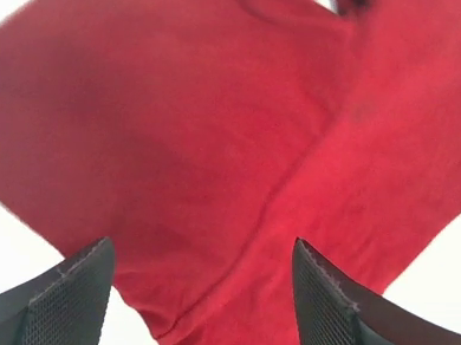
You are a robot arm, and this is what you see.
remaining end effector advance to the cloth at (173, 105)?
The cloth at (173, 105) is 8.4 cm ahead.
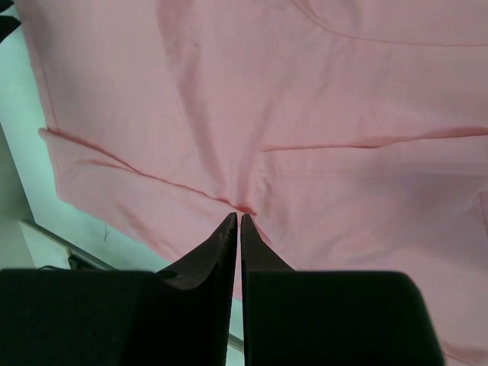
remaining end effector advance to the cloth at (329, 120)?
The cloth at (329, 120) is 9.4 cm ahead.
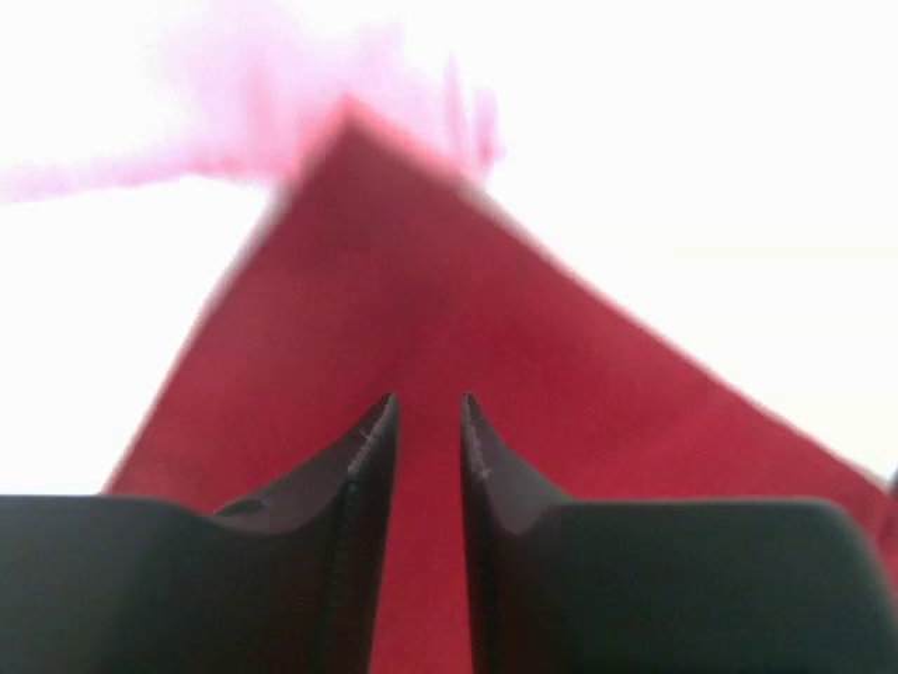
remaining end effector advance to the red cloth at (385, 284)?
The red cloth at (385, 284) is 5.8 cm ahead.
